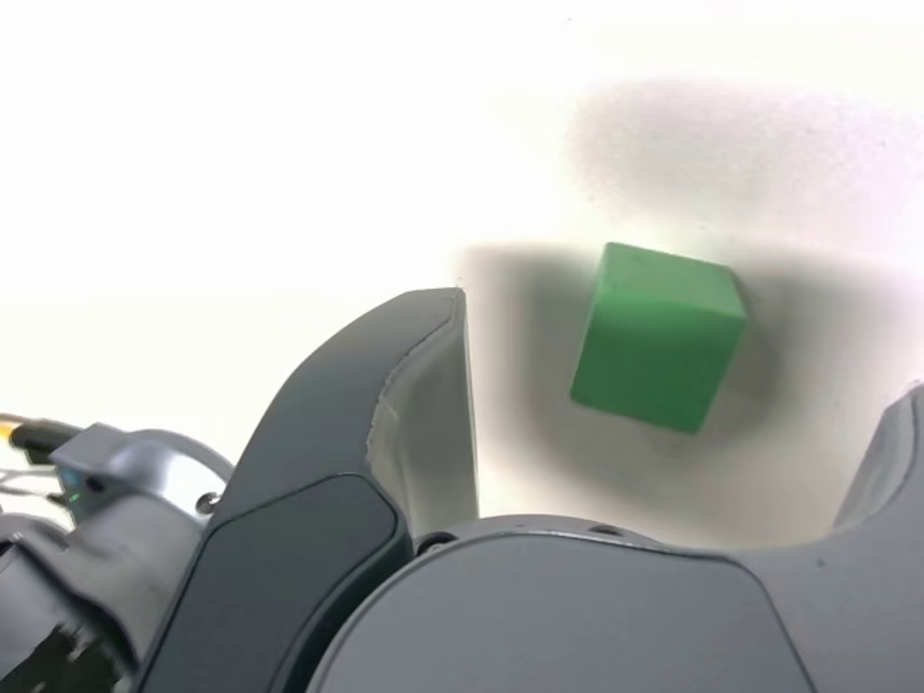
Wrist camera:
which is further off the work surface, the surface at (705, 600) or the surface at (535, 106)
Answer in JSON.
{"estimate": "surface at (705, 600)"}
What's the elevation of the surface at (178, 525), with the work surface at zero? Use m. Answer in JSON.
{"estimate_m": 0.031}
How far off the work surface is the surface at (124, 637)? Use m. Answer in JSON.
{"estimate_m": 0.080}
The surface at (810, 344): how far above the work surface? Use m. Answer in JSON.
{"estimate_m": 0.000}
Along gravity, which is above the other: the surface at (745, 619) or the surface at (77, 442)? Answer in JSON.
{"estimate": "surface at (745, 619)"}
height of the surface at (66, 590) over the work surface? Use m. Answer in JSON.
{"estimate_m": 0.083}
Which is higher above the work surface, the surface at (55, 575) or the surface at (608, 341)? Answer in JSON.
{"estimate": "surface at (55, 575)"}
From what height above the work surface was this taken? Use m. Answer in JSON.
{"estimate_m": 0.187}
